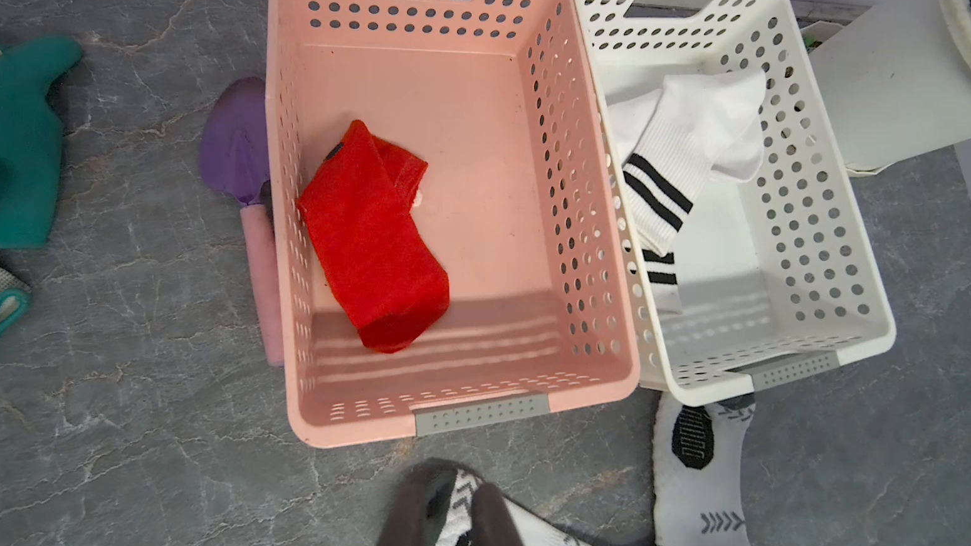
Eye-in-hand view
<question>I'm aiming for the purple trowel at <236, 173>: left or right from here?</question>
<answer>Pretty sure it's left.</answer>
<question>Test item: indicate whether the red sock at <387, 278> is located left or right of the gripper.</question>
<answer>Left!</answer>
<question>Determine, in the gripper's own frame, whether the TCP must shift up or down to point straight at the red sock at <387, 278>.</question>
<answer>Shift down.</answer>
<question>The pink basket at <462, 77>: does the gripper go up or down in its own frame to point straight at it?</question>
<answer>Move the gripper up.</answer>
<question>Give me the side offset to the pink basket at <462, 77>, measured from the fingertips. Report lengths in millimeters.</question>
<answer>I'd say 20 millimeters right.</answer>
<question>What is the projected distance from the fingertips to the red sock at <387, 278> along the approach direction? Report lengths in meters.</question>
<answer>Approx. 0.202 meters.</answer>
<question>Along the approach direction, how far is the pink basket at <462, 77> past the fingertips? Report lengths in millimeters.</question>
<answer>Around 338 millimeters forward.</answer>
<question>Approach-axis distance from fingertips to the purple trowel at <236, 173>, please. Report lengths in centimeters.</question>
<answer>Around 22.7 centimeters forward.</answer>
